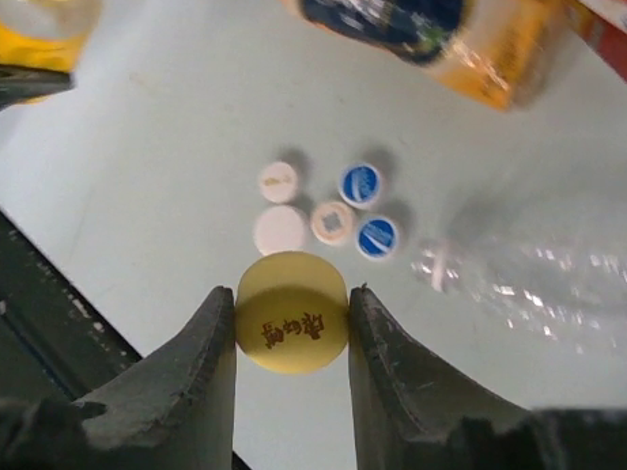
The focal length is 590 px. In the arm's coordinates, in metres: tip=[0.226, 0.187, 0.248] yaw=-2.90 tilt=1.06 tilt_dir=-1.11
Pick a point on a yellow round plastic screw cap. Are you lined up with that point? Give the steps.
Yellow round plastic screw cap: pixel (293, 330)
Going straight down, the gripper lands at: (294, 295)
Gap right in the picture ~ 0.005 m
Gap up in the picture ~ -0.008 m
Picture right, in the arm's axes = (cos(yaw), sin(yaw)) = (cos(-2.90), sin(-2.90)) = (-0.971, -0.239)
Picture up, in the arm's axes = (-sin(yaw), cos(yaw)) = (0.239, -0.971)
Move = gap right * picture right + gap up * picture up = 0.005 * (-0.971, -0.239) + (-0.008) * (0.239, -0.971) = (-0.007, 0.007) m
New position = tip + move = (0.226, 0.187) + (-0.007, 0.007) = (0.219, 0.194) m
Length of the move = sqrt((-0.007)**2 + 0.007**2) = 0.010 m
Lined up (within 0.02 m)? 0.010 < 0.02, so yes
